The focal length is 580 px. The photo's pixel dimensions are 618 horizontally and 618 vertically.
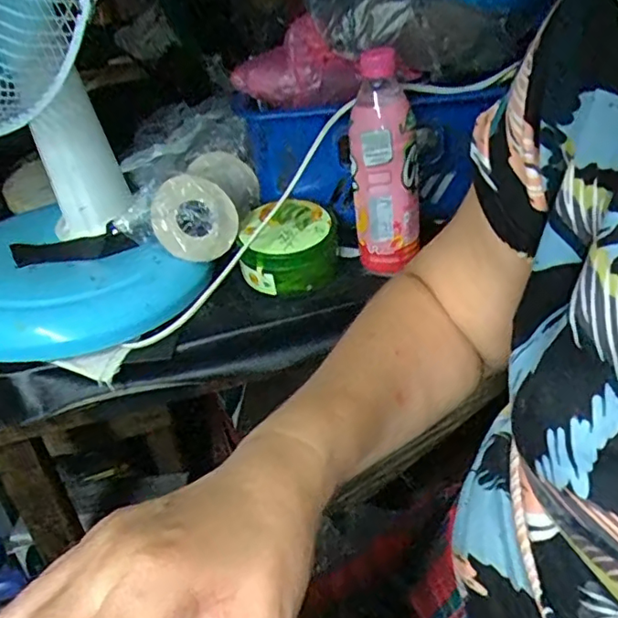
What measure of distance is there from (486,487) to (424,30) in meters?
0.415

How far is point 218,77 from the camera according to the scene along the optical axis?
3.856 ft

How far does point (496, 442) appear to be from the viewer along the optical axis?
336mm

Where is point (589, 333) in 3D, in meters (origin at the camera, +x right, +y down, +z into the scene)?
(0.107, 0.009, 0.221)

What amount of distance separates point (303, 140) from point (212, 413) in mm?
446

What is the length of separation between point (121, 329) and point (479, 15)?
443mm

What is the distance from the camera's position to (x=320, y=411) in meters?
0.275

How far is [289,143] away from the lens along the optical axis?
58.7 cm

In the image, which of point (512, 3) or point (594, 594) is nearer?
point (594, 594)

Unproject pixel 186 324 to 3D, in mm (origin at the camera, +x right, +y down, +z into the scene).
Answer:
(-116, 14, 548)

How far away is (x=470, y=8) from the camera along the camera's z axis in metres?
0.534

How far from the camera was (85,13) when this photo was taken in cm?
36.0

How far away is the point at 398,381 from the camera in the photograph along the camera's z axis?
0.320m

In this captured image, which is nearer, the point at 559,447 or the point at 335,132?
the point at 559,447

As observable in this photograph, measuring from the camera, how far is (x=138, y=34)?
124.7cm

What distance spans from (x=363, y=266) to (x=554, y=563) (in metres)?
0.385

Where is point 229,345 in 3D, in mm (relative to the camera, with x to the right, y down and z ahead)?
(-77, 35, 554)

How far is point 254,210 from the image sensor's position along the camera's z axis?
60.5 centimetres

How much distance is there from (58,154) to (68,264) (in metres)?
0.120

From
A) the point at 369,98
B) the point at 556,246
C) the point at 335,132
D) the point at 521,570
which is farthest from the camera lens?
the point at 335,132

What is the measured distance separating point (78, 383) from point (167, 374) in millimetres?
81

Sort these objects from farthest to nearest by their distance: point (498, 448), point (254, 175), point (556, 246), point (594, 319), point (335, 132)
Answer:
point (254, 175) → point (335, 132) → point (498, 448) → point (556, 246) → point (594, 319)

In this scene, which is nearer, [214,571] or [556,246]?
[214,571]
